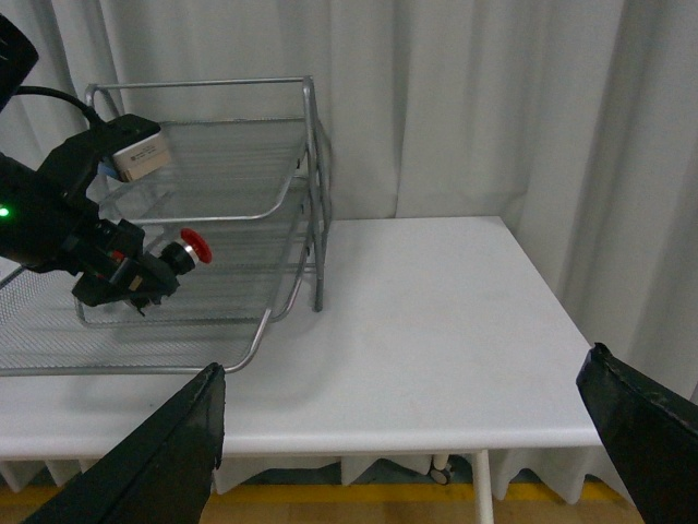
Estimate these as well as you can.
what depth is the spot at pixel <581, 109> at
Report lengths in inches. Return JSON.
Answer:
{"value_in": 24.4}
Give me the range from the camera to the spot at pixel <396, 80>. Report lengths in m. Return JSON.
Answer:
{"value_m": 0.659}
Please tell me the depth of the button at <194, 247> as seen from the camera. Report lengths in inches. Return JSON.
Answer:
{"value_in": 16.2}
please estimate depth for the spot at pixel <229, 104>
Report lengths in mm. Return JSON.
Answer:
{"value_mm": 625}
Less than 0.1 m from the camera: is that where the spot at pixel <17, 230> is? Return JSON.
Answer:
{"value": false}
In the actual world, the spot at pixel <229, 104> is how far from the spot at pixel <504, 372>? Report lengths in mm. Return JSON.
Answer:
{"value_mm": 512}
